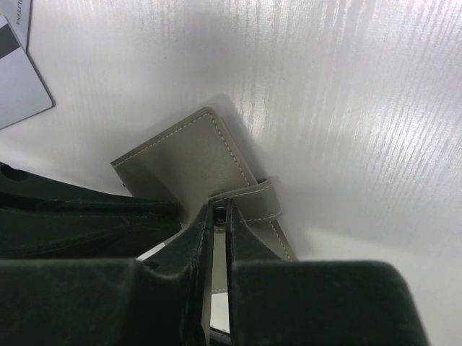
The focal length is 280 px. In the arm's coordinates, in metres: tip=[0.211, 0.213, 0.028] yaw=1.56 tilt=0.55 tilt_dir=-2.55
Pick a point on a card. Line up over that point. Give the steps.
Card: pixel (24, 97)
Spot straight below the gripper: (231, 197)
Error right in the image ≈ -0.139 m
Error up in the image ≈ 0.052 m
Image right, in the arm's axes = (cos(yaw), sin(yaw)) = (cos(1.56), sin(1.56)) = (0.011, 1.000)
Image up, in the arm's axes = (-sin(yaw), cos(yaw)) = (-1.000, 0.011)
Move = error right × image right + error up × image up = -0.139 × (0.011, 1.000) + 0.052 × (-1.000, 0.011) = (-0.054, -0.138) m
Goal = tip + move = (0.211, 0.213) + (-0.054, -0.138) = (0.157, 0.075) m
Distance to move = √((-0.054)² + (-0.138)²) = 0.148 m
Lined up to begin with (within 0.02 m)? 0.148 ≥ 0.02, so no
